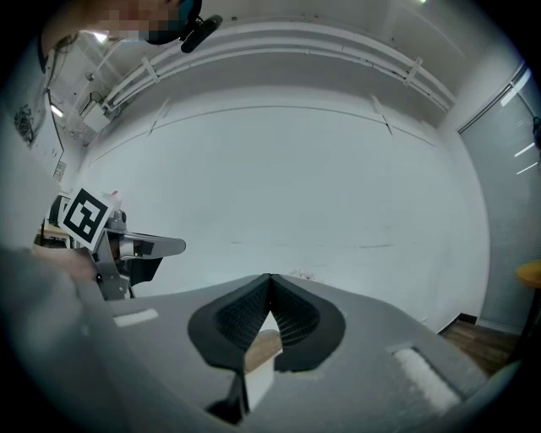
[INFO] depth of the surface at (187, 147): 33 inches
[INFO] range to the surface at (224, 219): 28 inches
[INFO] distant one of the surface at (228, 122), the surface at (346, 249): the surface at (228, 122)
[INFO] the surface at (206, 281) depth value: 25 inches
[INFO] Euclidean distance the surface at (349, 177) to the surface at (291, 154): 15 inches
